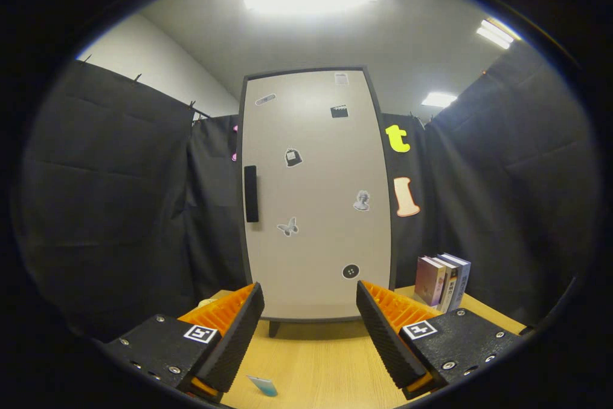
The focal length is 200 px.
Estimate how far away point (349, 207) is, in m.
0.447
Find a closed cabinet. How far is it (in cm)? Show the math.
Position in the image: (315, 193)
Edge pixels: (243, 203), (388, 187)
Apparent span = sqrt((388 - 243)^2 + (203 - 187)^2) = 146 px
Real span ≈ 34.6 cm
Distance from the camera = focal length * real span / apparent span = 200 * 34.6 / 146 = 47.4 cm
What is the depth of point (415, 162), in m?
1.256
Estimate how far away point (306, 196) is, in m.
0.455
